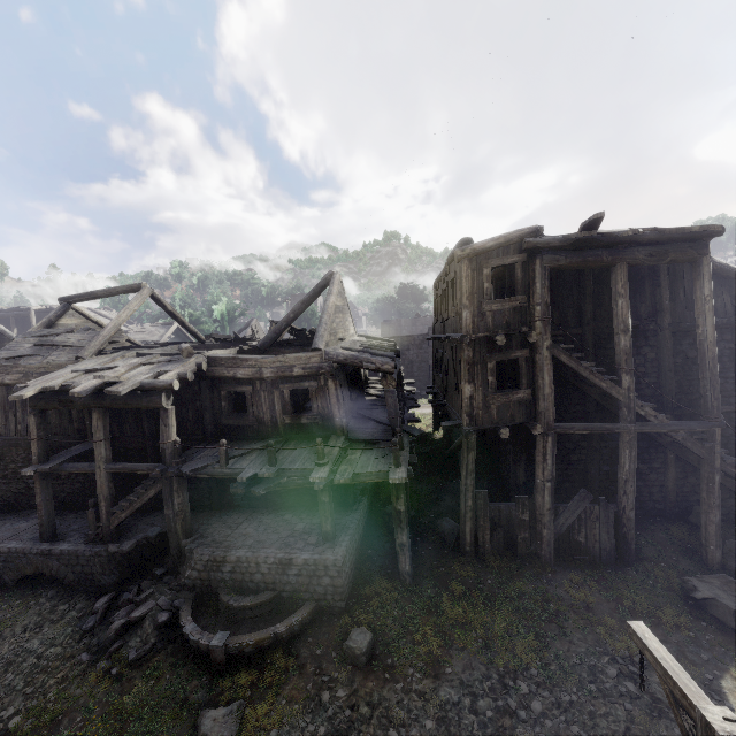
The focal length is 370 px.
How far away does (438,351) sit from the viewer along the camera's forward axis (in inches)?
679

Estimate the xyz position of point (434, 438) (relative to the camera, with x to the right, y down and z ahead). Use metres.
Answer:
(3.49, 3.73, 19.41)

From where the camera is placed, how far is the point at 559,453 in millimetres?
13195

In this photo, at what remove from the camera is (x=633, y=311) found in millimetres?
12688

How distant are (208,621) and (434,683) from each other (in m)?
6.01

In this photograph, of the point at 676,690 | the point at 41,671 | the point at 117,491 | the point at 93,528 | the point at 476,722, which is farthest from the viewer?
the point at 117,491

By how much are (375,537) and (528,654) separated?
5.43 meters

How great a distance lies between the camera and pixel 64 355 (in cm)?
1438

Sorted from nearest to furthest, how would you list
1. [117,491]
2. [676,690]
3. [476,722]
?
[676,690] < [476,722] < [117,491]

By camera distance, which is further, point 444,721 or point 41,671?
point 41,671

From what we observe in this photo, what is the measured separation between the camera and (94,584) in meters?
11.4

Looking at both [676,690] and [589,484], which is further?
[589,484]

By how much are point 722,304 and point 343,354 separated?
42.5ft

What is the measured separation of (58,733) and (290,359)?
10370 mm

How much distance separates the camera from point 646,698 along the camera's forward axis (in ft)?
25.6

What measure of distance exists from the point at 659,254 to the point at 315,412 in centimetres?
1147

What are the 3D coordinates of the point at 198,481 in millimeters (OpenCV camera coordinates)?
(-6302, 4208, 13672)

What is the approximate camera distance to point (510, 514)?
1148cm

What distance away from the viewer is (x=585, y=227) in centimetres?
1000

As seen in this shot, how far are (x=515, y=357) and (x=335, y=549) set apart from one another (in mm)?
7707

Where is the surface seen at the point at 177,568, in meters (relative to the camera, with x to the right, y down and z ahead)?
(-6.00, 6.33, 11.60)

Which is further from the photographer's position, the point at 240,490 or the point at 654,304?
the point at 654,304

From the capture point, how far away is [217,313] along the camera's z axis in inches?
1977
